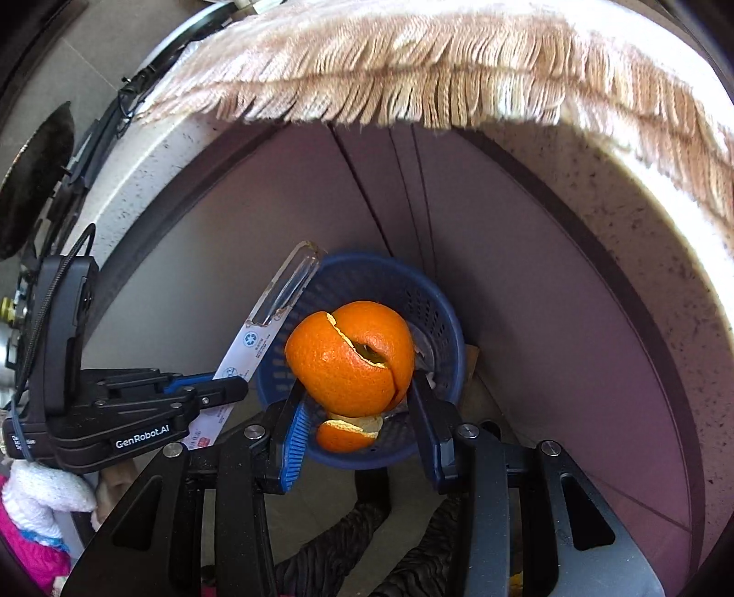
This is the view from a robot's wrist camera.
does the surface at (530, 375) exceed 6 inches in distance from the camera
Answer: yes
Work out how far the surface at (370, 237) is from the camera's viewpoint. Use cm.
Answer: Somewhere near 37.6 centimetres.
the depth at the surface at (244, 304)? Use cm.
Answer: The surface at (244, 304) sits about 35.1 centimetres away.
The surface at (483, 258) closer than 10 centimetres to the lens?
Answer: no
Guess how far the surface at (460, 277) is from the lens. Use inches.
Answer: Maybe 14.0 inches.
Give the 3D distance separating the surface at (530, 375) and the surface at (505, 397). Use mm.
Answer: It comes to 211 millimetres.
